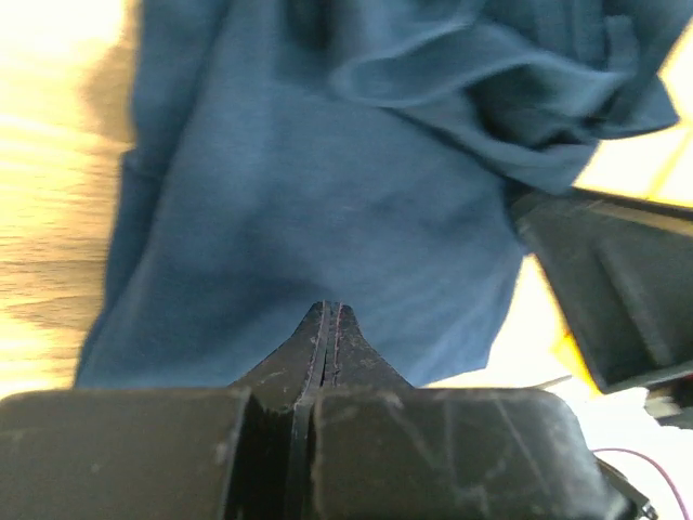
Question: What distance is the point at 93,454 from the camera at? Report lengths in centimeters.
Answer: approx. 3.1 centimeters

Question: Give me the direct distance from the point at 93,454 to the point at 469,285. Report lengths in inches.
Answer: approx. 7.4 inches

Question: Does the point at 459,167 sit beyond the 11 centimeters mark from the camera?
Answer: yes

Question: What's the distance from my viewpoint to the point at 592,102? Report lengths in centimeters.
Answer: approx. 15.4 centimeters

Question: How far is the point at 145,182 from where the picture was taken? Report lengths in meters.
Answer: approx. 0.123 meters

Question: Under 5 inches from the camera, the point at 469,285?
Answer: no

